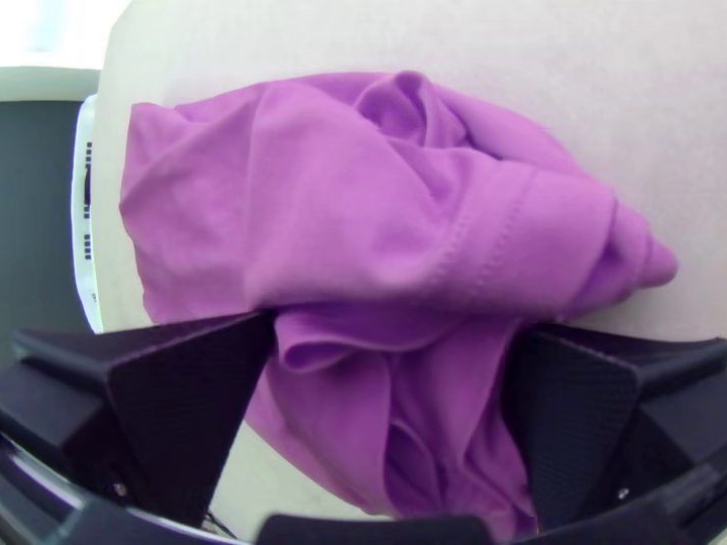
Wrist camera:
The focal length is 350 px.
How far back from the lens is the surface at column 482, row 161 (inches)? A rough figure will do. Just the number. 3
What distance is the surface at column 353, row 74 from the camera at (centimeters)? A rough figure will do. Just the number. 10
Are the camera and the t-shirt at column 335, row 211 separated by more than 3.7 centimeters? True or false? true
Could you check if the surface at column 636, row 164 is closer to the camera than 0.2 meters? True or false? true
